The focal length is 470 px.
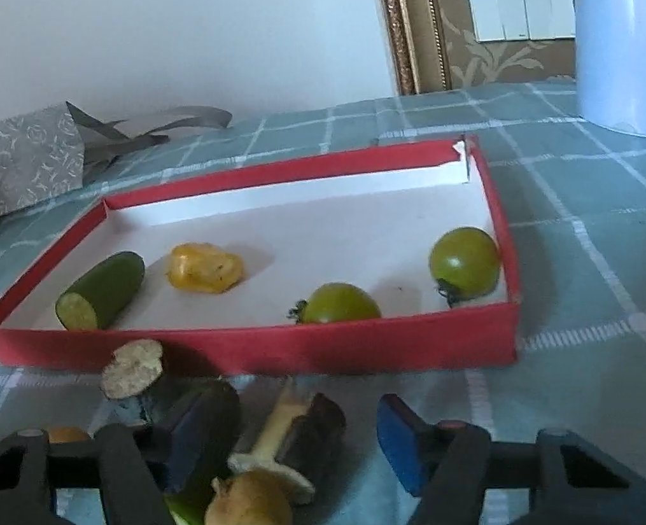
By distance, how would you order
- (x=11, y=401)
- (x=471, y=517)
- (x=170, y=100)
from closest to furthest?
(x=471, y=517)
(x=11, y=401)
(x=170, y=100)

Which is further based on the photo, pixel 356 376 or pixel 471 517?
pixel 356 376

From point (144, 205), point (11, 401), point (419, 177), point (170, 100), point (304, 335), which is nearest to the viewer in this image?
point (304, 335)

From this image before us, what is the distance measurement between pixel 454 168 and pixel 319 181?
0.102m

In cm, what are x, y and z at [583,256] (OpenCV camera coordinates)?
(15.2, -0.5, 24.7)

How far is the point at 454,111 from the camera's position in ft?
1.692

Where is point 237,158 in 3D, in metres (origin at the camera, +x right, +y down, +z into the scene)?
(-0.090, -0.113, 0.496)

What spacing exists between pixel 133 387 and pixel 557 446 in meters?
0.166

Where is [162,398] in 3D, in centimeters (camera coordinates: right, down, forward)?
(-7.0, 5.9, 19.2)

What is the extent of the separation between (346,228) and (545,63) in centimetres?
54.8

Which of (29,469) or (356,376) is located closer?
(29,469)

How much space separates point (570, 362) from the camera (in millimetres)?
186

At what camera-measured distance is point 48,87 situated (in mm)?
768

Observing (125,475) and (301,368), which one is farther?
(301,368)

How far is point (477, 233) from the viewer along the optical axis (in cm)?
22.4

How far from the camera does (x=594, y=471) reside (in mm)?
70

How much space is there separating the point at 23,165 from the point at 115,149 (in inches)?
5.49

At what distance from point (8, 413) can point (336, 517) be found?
202 mm

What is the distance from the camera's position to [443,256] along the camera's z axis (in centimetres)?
22.2

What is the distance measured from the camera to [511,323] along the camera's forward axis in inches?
6.94

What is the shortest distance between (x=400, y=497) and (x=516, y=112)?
45.4cm

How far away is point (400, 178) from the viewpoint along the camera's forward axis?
1.127 ft

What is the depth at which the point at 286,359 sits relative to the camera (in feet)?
0.663
